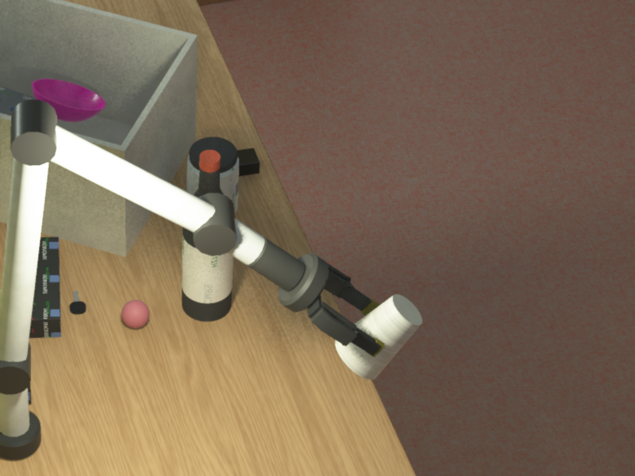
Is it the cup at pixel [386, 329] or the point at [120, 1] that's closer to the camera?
the cup at pixel [386, 329]
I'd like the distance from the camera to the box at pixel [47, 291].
around 3.44 meters
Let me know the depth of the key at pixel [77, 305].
around 3.47 meters
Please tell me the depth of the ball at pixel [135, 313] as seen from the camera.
around 3.42 meters
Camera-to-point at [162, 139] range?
around 3.58 meters
